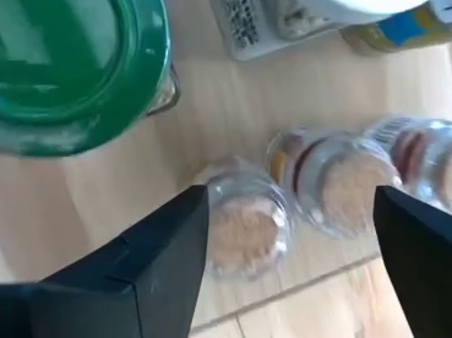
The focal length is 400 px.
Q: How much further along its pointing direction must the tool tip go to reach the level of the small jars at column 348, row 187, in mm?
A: About 30 millimeters along the axis.
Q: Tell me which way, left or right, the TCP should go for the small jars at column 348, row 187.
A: Hmm, right.
